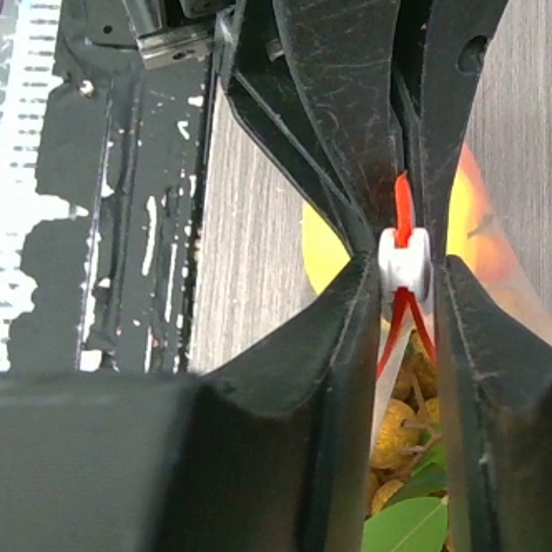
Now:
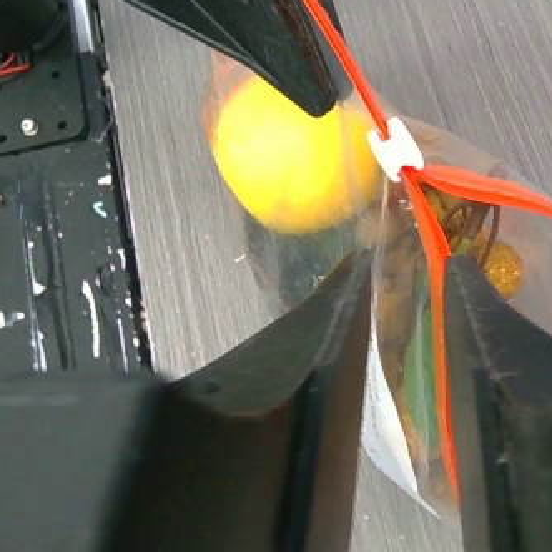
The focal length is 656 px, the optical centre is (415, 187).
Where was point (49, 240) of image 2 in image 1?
[128, 144]
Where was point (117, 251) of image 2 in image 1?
[189, 177]
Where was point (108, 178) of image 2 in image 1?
[199, 100]
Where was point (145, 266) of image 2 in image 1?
[212, 200]
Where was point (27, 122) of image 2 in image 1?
[135, 19]
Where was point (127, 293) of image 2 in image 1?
[188, 221]
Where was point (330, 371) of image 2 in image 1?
on the gripper
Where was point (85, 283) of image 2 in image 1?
[152, 199]
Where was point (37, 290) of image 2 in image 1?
[105, 192]
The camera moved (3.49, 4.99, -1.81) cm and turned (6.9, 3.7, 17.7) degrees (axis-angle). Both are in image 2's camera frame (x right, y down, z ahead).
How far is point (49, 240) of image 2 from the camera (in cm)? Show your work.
Same point in image 1: (128, 144)
Lens distortion: small
Corrected for the turn = (128, 144) rotated by (-6.9, -3.7, -17.7) degrees = (87, 321)
Disparity in y = 321 - 240 = 81 px
Pixels from centre = 321 - 187 = 134 px
Depth = (focal length * move down - pixels from centre * move ahead) / disparity = (656 * 4.99 - 134 * (-1.81)) / 81 = (3273.44 - (-242.54)) / 81 = 3515.98 / 81 = 43.4 cm
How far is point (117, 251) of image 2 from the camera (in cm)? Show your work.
Same point in image 1: (189, 177)
Lens distortion: small
Corrected for the turn = (189, 177) rotated by (-6.9, -3.7, -17.7) degrees = (158, 334)
Disparity in y = 334 - 251 = 83 px
Pixels from centre = 334 - 187 = 147 px
Depth = (focal length * move down - pixels from centre * move ahead) / disparity = (656 * 4.99 - 147 * (-1.81)) / 83 = (3273.44 - (-266.07)) / 83 = 3539.51 / 83 = 42.6 cm
